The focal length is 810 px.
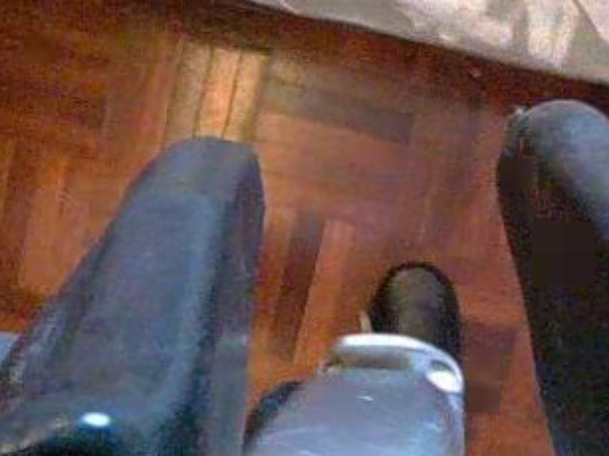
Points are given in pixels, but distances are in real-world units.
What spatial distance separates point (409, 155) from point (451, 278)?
111 mm

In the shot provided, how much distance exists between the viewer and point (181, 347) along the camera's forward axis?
0.203 ft

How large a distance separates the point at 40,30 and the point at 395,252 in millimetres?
366

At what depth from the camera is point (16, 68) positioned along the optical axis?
0.719 meters

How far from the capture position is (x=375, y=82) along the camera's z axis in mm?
665

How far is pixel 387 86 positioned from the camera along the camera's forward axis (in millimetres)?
664

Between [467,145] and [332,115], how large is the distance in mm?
117

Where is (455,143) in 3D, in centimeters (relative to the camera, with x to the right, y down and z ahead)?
(12.6, -7.0, 66.0)

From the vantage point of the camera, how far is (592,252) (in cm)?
7.0

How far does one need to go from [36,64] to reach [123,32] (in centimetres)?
8.5

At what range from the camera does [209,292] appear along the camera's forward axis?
66 millimetres

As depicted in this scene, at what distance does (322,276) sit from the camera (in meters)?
0.690

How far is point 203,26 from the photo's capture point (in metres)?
0.685

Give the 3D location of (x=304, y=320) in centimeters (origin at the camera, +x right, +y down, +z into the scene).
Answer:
(-0.1, 8.2, 69.5)

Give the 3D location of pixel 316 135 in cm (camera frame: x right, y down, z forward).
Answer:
(0.9, -7.8, 68.0)

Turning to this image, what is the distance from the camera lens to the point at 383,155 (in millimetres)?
672
